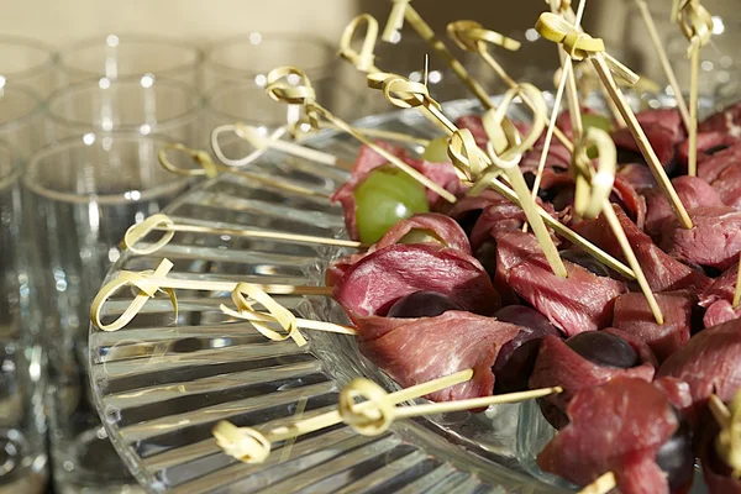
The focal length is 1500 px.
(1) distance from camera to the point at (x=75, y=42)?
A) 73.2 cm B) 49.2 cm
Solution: A
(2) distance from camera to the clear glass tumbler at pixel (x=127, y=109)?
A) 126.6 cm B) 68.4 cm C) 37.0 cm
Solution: B
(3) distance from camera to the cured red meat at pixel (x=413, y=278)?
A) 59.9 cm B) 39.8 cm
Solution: B
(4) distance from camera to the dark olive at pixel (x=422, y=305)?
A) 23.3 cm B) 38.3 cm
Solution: B
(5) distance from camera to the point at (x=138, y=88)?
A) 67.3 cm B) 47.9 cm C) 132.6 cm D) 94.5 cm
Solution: A
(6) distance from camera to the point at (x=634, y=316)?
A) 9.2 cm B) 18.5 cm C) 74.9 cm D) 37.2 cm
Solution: D
